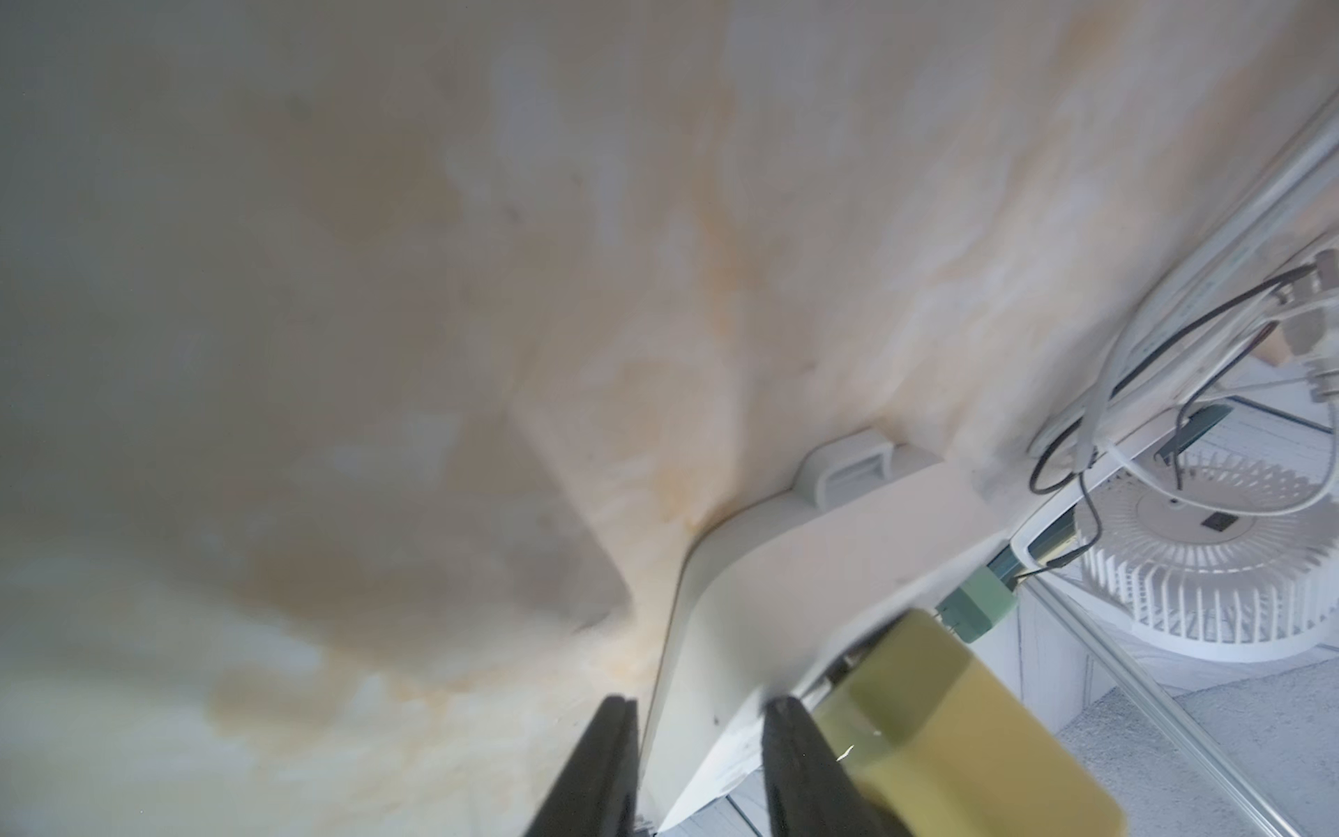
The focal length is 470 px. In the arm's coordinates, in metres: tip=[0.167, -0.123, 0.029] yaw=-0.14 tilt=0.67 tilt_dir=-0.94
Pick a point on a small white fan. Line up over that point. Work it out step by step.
Small white fan: pixel (1224, 585)
Going straight down, the gripper lands at: (638, 610)
Error right in the image ≈ 0.332 m
Error up in the image ≈ -0.177 m, after correcting for the viewing angle (in raw pixels, the point is above the landing spot)
Image right, in the arm's axes = (cos(yaw), sin(yaw)) = (cos(-0.14), sin(-0.14)) = (0.990, -0.140)
Image up, in the arm's axes = (-sin(yaw), cos(yaw)) = (0.140, 0.990)
Move = error right × image right + error up × image up = 0.332 × (0.990, -0.140) + (-0.177) × (0.140, 0.990) = (0.304, -0.222) m
Target = tip + move = (0.167, -0.123) + (0.304, -0.222) = (0.471, -0.345) m
Length of the move = √(0.304² + (-0.222)²) = 0.376 m
Already lined up (within 0.02 m)? 0.376 ≥ 0.02, so no
